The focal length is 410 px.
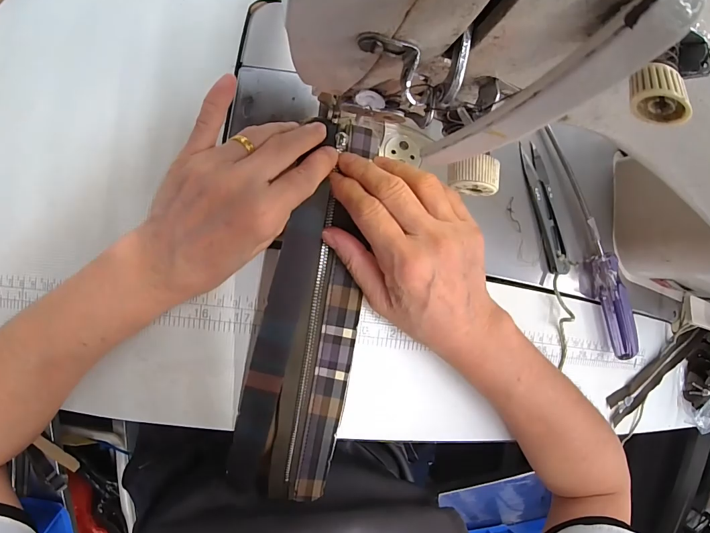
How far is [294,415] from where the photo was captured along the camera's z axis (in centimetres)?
25.1

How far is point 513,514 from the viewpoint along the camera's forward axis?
0.608 m

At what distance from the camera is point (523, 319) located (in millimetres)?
304

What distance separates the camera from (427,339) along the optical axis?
9.73 inches

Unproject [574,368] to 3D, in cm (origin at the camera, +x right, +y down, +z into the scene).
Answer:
(19.6, 8.0, 31.8)

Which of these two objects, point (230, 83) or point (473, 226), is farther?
point (473, 226)

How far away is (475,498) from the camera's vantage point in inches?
23.47

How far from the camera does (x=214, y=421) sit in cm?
24.0

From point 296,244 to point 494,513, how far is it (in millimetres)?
636

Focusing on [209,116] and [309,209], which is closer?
[209,116]

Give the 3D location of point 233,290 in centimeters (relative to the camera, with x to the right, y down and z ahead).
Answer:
(-7.4, 1.4, 24.5)

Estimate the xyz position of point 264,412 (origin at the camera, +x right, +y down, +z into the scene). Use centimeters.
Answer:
(-5.7, 9.2, 24.5)

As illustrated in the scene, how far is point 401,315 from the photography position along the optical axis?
24.0 centimetres

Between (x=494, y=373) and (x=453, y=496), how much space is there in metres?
0.464

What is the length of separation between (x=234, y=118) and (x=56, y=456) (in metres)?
0.517

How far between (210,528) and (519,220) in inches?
11.89

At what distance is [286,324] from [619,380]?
0.329 meters

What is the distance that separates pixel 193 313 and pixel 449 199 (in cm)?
17.1

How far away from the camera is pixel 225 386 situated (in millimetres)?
242

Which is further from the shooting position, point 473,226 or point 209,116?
point 473,226

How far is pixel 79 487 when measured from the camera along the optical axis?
26.25 inches
